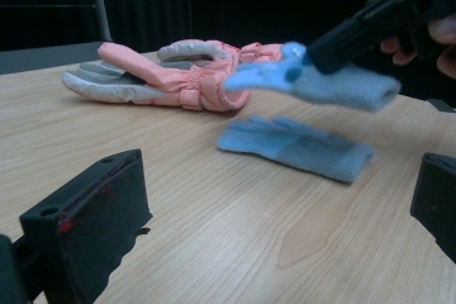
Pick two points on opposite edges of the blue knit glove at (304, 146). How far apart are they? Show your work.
Real size ≈ 13.0 cm
Edge pixels: (229, 127), (366, 163)
Size in pixels = √((366 - 229)² + (163 - 127)²) = 142 px
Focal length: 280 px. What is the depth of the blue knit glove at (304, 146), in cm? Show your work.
Depth = focal length × real size / size in pixels = 280 × 13.0 / 142 = 25.6 cm
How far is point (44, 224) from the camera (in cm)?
5.3
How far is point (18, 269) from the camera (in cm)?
4.9
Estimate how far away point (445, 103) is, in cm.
40.5
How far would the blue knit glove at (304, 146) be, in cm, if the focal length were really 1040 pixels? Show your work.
Depth = focal length × real size / size in pixels = 1040 × 13.0 / 142 = 95.2 cm
